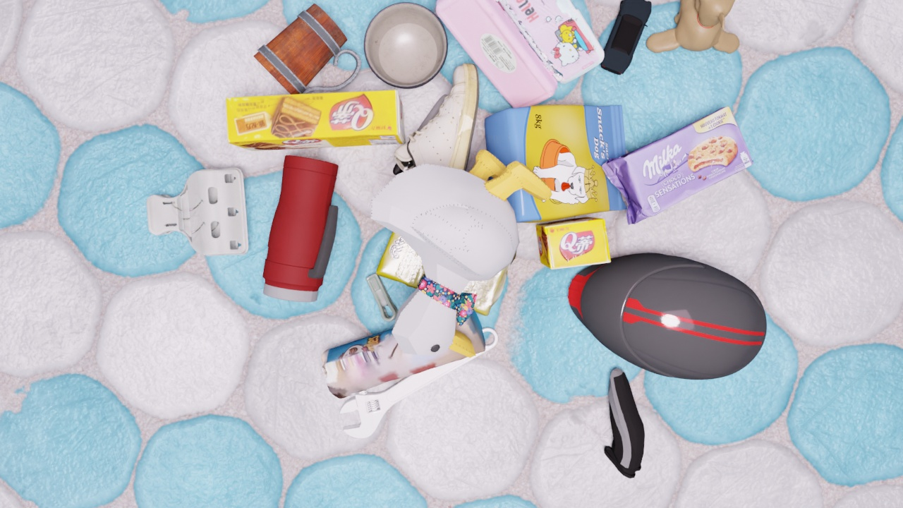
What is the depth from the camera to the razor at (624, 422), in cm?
96.2
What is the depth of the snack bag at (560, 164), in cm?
91.5
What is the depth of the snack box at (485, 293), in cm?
94.7
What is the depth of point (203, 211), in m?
0.90
